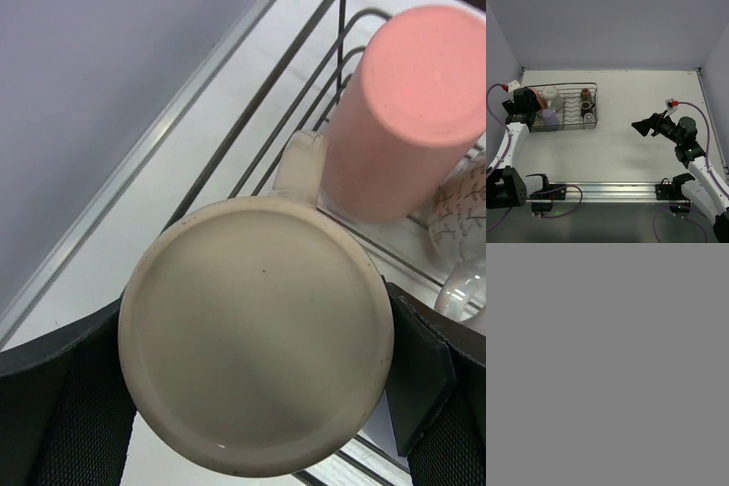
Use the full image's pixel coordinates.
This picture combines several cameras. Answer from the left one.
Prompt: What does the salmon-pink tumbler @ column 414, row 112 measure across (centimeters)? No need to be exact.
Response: Around 6 cm.

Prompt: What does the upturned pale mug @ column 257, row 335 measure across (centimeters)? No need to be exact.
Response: Around 7 cm.

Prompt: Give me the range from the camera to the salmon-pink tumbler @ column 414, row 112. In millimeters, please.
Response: Around 158 mm.

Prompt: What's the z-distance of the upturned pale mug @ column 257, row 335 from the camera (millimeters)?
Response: Around 103 mm.

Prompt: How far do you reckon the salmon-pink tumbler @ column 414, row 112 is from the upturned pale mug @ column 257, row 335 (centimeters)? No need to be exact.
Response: Around 11 cm.

